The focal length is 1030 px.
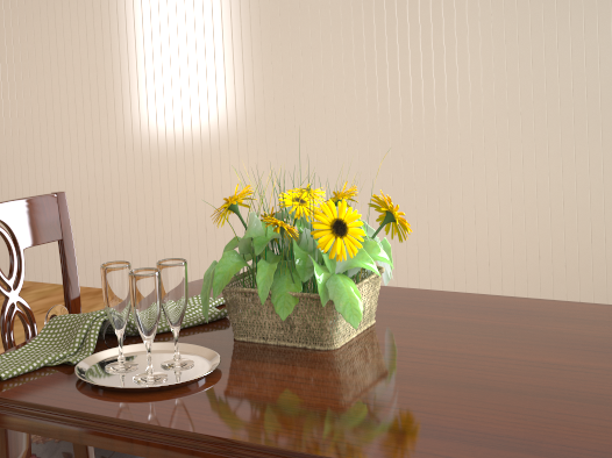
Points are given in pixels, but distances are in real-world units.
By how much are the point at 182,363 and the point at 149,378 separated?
0.24 feet

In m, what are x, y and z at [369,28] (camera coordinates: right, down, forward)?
(0.27, -0.86, 4.40)

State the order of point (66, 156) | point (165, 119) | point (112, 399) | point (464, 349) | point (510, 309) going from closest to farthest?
point (112, 399), point (464, 349), point (510, 309), point (165, 119), point (66, 156)

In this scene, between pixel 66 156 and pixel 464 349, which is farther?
pixel 66 156

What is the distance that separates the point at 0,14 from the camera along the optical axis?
5332 millimetres

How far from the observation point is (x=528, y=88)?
4.15 metres

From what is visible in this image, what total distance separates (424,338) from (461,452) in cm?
42

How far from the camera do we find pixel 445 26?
13.9 ft

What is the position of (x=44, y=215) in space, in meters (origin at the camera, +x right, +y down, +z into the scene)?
(-0.49, -0.02, 1.89)

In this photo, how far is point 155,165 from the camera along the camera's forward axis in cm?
504

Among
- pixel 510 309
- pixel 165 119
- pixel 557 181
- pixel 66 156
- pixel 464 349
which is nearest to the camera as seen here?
pixel 464 349

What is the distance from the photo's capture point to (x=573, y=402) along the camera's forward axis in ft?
4.19

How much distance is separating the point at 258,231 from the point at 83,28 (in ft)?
12.7

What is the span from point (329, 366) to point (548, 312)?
16.8 inches

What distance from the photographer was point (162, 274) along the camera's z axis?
1415 millimetres

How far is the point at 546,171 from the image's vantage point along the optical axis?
418 cm

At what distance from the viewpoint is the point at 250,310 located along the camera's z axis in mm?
1581

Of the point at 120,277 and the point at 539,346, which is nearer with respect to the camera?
the point at 120,277

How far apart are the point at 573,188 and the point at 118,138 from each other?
7.31ft

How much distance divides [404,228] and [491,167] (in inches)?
110

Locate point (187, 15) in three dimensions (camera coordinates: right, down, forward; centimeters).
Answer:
(-56, -101, 480)

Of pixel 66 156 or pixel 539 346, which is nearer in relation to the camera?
pixel 539 346

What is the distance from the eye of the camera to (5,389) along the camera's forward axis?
4.51ft
